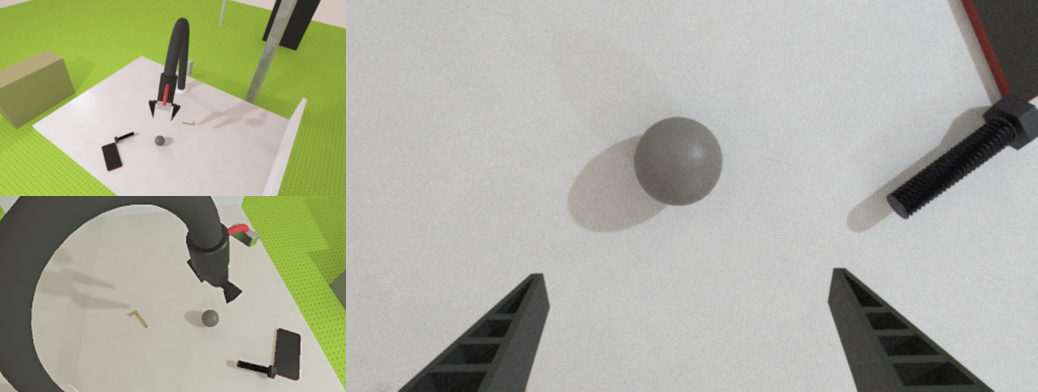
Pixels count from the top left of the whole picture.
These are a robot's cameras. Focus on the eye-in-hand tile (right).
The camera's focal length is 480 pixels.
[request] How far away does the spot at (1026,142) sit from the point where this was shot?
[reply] 29.6cm
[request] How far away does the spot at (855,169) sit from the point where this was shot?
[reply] 31.6cm
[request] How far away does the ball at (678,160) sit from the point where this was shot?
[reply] 25.1cm
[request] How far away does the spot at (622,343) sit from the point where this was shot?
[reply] 32.5cm
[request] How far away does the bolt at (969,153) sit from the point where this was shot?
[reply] 29.9cm
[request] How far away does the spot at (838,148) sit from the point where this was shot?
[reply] 31.2cm
